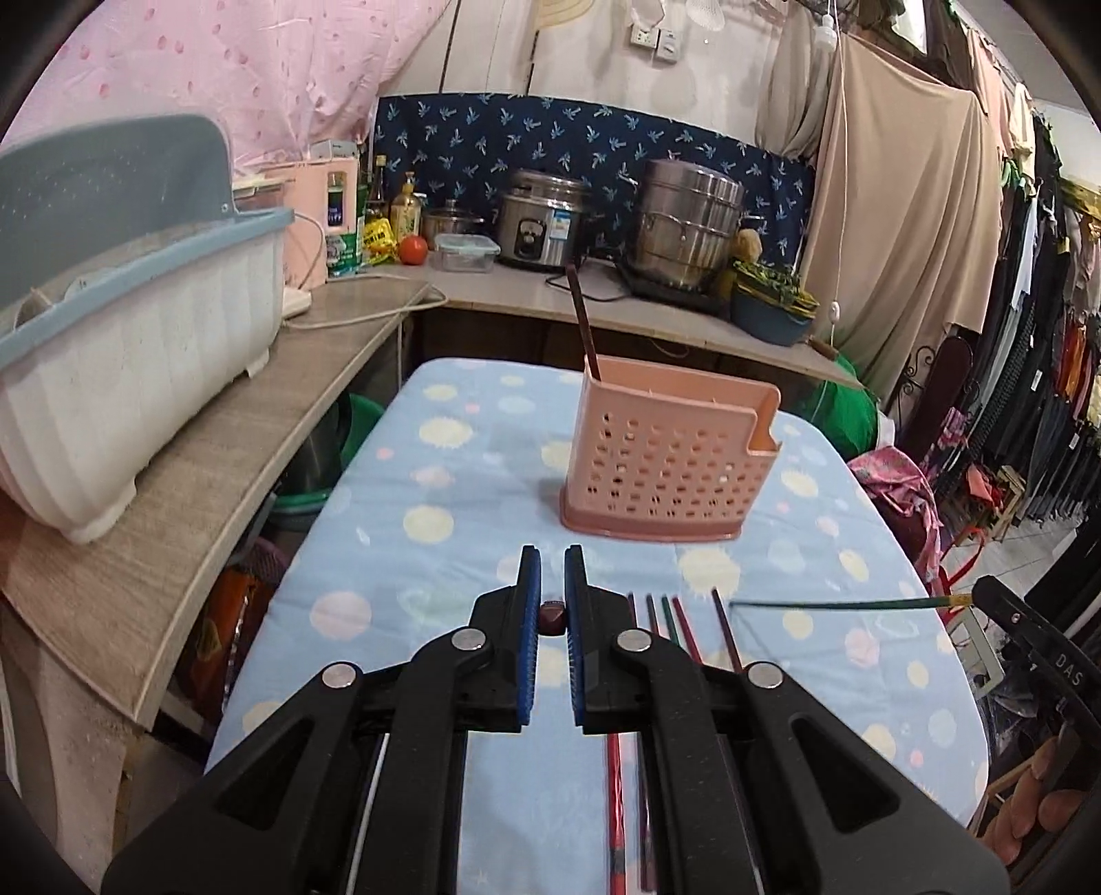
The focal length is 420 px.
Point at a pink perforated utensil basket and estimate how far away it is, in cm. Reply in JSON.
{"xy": [674, 451], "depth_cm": 32.9}
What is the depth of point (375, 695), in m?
0.060
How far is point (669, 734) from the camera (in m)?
0.048
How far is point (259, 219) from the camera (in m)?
0.285
